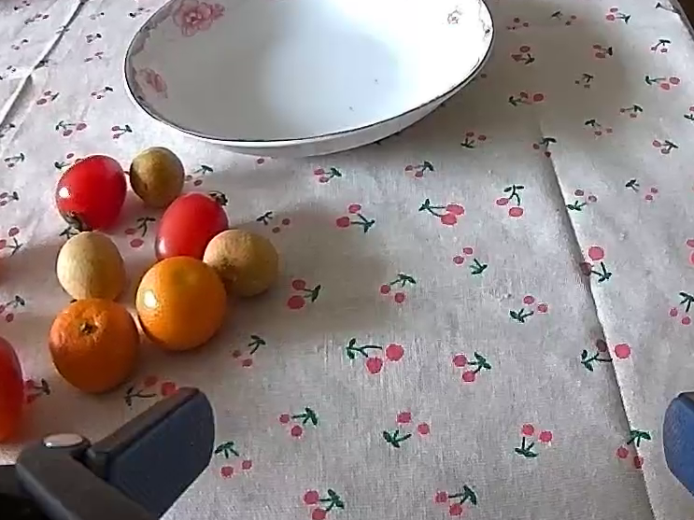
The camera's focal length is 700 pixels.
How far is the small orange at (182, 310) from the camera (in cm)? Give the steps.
True size ≈ 3.1 cm
Edge pixels: (173, 258), (190, 349)
Size in pixels = √((190 − 173)² + (349 − 258)²) = 93 px
Depth = focal length × true size / size in pixels = 700 × 3.1 / 93 = 23.3 cm
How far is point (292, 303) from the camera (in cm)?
25.0
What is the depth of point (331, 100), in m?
0.327
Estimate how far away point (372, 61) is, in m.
0.351
